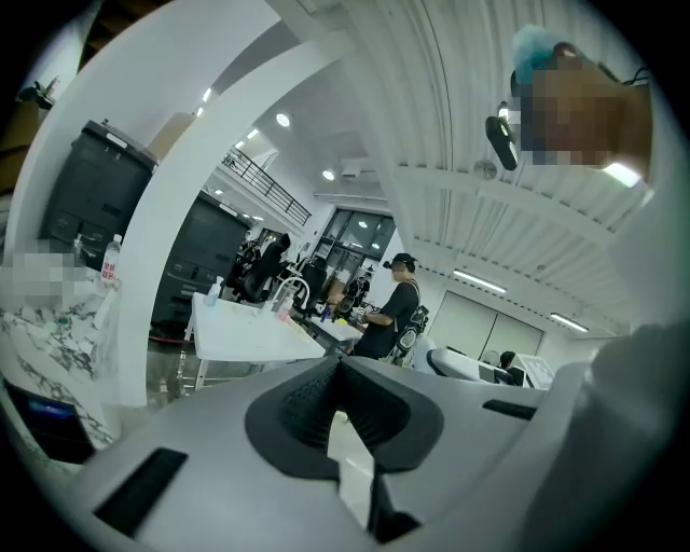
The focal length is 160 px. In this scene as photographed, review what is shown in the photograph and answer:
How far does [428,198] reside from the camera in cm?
206.8

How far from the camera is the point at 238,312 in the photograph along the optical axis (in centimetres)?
86.4

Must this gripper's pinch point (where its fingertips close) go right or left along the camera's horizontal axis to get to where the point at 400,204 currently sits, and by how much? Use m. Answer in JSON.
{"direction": "right", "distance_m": 0.835}

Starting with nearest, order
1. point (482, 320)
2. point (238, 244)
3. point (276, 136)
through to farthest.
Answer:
point (238, 244)
point (482, 320)
point (276, 136)

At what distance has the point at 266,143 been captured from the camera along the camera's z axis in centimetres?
479.6

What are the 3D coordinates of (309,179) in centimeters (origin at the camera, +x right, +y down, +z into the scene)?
(-150.1, -436.2, 668.3)

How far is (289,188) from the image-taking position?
616.2 cm

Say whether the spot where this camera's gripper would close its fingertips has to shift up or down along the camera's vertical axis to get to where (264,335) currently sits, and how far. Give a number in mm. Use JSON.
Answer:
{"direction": "down", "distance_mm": 273}

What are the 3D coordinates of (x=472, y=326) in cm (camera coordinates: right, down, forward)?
(380.5, 149.7, 391.0)

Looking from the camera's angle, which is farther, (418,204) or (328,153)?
(328,153)

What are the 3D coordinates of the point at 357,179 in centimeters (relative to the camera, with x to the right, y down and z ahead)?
(55.1, -368.5, 569.5)

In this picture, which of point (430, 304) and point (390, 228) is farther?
point (390, 228)

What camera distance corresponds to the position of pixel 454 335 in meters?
4.069

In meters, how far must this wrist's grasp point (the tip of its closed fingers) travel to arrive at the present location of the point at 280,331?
0.972

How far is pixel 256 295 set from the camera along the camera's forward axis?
5.148 ft

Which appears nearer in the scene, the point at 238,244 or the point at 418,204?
the point at 238,244

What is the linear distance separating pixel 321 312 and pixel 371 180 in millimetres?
5331

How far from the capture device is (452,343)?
158.97 inches

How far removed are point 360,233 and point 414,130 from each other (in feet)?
17.060

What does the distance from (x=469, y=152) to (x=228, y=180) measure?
6508 mm

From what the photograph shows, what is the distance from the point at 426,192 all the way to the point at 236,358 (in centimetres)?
258.8

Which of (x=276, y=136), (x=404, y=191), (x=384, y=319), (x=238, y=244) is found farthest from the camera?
(x=276, y=136)

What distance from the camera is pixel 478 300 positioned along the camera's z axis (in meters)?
3.889

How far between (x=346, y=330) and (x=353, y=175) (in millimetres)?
5356

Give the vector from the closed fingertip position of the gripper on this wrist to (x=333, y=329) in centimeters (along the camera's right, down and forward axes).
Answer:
(-10.7, 52.1, 155.7)

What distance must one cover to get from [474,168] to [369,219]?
530.5 cm

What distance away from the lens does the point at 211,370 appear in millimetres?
903
